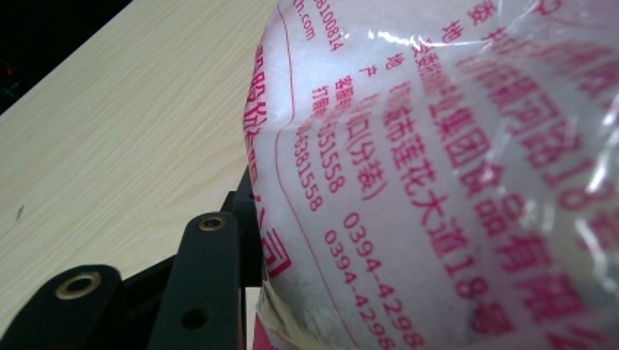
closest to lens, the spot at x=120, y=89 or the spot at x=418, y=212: The spot at x=418, y=212
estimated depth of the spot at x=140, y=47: 13 in
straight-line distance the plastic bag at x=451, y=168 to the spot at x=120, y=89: 14 in
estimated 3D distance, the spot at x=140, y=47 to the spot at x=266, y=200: 14 in
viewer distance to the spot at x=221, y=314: 2 in
